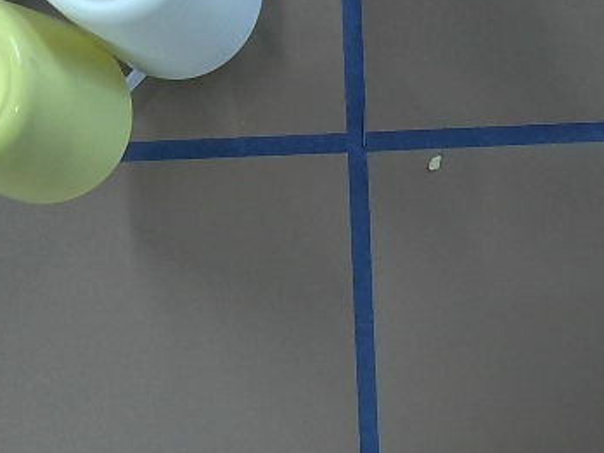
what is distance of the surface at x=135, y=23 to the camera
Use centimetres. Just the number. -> 27.2
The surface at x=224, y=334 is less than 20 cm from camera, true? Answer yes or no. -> No
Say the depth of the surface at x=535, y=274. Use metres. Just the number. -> 0.399
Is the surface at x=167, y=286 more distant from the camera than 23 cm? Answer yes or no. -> Yes
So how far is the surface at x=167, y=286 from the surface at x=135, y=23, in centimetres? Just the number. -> 17.6
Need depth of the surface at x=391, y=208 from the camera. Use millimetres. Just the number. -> 407
